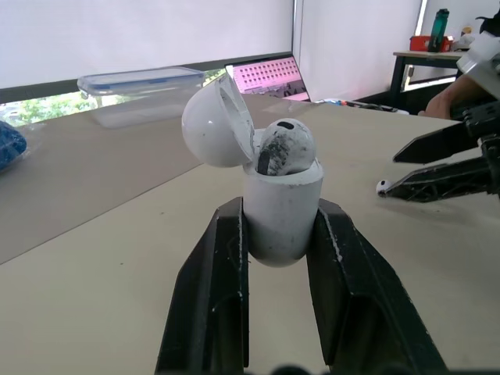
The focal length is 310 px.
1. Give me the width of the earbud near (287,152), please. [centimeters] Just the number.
1.4
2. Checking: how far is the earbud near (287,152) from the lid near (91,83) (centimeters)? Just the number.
50.1
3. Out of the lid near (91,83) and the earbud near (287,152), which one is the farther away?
lid
